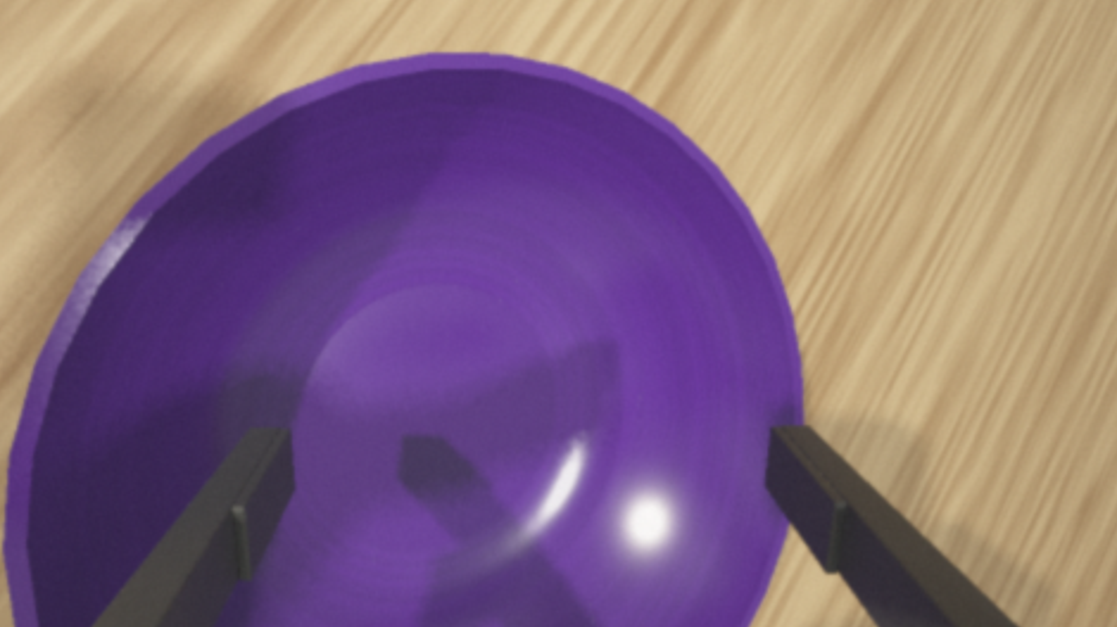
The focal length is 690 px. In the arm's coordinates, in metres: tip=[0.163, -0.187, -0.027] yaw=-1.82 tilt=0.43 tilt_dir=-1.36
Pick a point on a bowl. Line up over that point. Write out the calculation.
Bowl: at (455, 447)
Going straight down, the gripper lands at: (436, 389)
Offset right in the image ≈ 0.006 m
Offset up in the image ≈ -0.015 m
Image right, in the arm's axes = (cos(yaw), sin(yaw)) = (cos(-1.82), sin(-1.82)) = (-0.247, -0.969)
Image up, in the arm's axes = (-sin(yaw), cos(yaw)) = (0.969, -0.247)
Move = offset right × image right + offset up × image up = 0.006 × (-0.247, -0.969) + (-0.015) × (0.969, -0.247) = (-0.016, -0.002) m
Target = tip + move = (0.163, -0.187) + (-0.016, -0.002) = (0.147, -0.189) m
Length of the move = √((-0.016)² + (-0.002)²) = 0.016 m
Lined up to begin with (within 0.02 m)? 0.016 < 0.02, so yes
